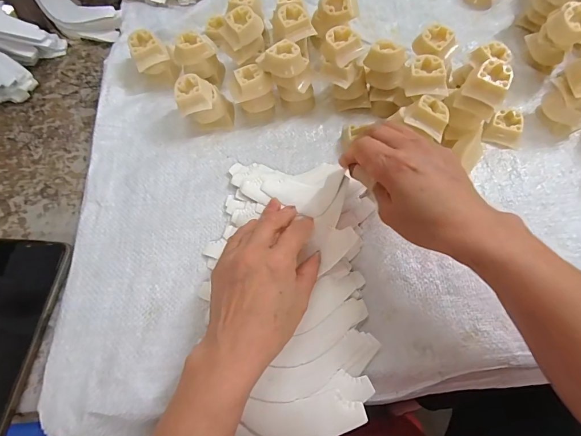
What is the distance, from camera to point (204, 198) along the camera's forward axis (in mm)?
349

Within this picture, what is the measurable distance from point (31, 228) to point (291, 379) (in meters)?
0.291

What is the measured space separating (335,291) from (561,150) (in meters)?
0.301

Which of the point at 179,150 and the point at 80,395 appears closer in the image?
the point at 80,395

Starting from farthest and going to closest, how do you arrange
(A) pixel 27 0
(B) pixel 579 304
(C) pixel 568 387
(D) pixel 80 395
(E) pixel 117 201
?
(A) pixel 27 0
(E) pixel 117 201
(D) pixel 80 395
(C) pixel 568 387
(B) pixel 579 304

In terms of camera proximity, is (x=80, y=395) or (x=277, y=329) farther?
(x=80, y=395)

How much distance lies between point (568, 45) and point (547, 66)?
34 millimetres

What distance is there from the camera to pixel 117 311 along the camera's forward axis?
0.975 ft

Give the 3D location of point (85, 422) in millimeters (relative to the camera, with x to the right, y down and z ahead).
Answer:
(-157, 157, 265)

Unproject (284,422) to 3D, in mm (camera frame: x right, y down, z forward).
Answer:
(-5, 155, 258)

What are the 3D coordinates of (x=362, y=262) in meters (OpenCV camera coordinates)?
(0.067, 0.042, 0.317)

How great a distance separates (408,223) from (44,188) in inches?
14.17

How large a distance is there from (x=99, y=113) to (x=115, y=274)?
0.187 metres

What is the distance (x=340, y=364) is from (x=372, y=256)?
10.0cm

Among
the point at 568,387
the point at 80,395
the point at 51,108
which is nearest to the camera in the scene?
the point at 568,387

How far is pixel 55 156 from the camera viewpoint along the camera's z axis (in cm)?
37.6

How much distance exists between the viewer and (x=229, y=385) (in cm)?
22.0

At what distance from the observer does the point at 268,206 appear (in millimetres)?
328

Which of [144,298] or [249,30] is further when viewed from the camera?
[249,30]

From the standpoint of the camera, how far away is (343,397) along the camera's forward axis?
0.261 m

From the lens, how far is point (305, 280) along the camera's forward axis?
0.273 meters

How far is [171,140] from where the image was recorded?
1.241 feet

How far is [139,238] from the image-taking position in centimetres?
32.9
